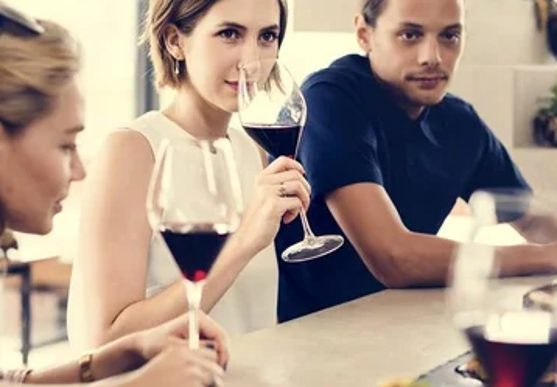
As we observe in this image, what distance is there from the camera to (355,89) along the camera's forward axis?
3.00 m

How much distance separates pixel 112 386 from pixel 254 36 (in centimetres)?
127

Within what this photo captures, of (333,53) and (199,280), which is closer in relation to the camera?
(199,280)

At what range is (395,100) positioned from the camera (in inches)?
122

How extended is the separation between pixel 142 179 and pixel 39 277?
378 cm

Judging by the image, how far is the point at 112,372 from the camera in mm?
1666

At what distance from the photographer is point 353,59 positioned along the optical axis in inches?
122

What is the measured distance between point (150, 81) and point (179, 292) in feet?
14.5

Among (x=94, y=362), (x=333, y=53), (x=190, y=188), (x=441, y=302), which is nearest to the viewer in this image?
(x=190, y=188)

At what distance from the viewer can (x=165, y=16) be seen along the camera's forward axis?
2537mm

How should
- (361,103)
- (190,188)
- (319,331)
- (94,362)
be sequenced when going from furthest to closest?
(361,103)
(319,331)
(94,362)
(190,188)

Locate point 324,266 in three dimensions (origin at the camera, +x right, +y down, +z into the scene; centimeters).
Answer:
(10, 16, 282)

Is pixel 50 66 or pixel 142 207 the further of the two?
pixel 142 207

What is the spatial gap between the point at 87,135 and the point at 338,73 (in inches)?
138

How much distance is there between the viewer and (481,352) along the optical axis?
1034 mm

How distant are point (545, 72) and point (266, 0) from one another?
3009 mm

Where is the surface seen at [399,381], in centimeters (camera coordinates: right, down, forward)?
(11, 17, 121)

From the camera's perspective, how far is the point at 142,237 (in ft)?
7.21

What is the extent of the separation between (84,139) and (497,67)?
219cm

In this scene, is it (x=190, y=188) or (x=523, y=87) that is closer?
(x=190, y=188)

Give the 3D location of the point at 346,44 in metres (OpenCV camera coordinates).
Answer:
(0.26, -0.57, 5.05)

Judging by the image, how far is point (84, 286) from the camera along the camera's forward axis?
7.15 ft

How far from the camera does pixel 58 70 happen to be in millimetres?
1590
